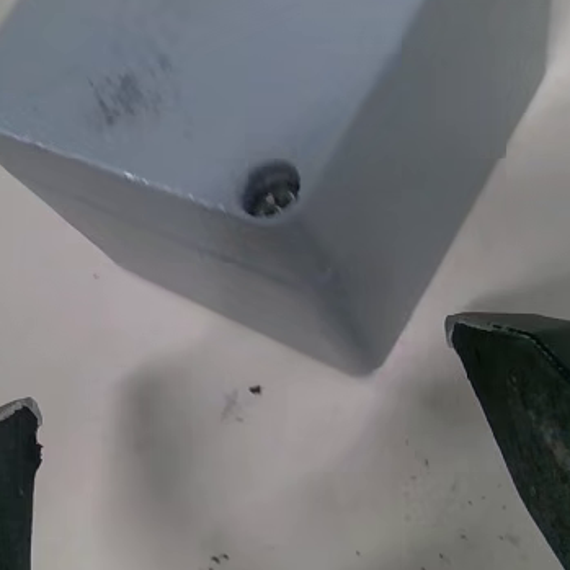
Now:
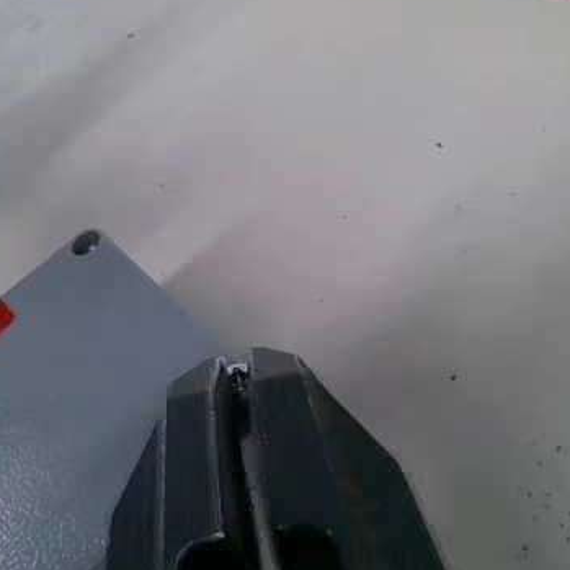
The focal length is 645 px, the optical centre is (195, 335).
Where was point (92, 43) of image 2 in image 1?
out of view
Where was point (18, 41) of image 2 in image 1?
out of view
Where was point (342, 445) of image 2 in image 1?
on the gripper
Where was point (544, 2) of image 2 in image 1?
out of view
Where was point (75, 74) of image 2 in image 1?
out of view
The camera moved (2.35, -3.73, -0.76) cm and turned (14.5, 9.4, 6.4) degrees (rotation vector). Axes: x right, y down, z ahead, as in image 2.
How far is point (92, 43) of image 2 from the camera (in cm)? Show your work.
Same point in image 1: out of view, so can't triangulate
Estimated depth ≈ 29.5 cm
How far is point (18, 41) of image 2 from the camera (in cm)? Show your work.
Same point in image 1: out of view, so can't triangulate
Estimated depth ≈ 31.7 cm
